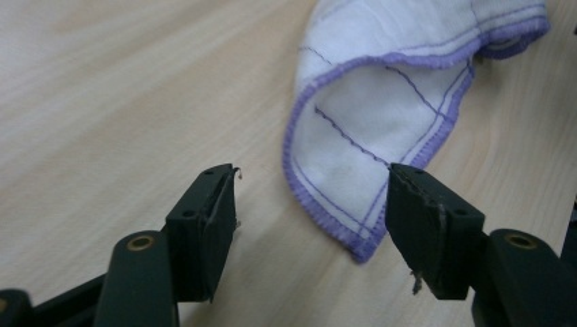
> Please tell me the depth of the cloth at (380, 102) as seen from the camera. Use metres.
It's about 0.139 m away.
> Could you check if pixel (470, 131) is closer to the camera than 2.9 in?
no
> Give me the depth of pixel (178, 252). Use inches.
Maybe 2.6 in.
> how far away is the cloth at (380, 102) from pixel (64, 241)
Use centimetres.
Roughly 13.5 cm in a straight line.
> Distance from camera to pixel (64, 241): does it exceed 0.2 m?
no
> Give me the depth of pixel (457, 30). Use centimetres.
13.9 cm.
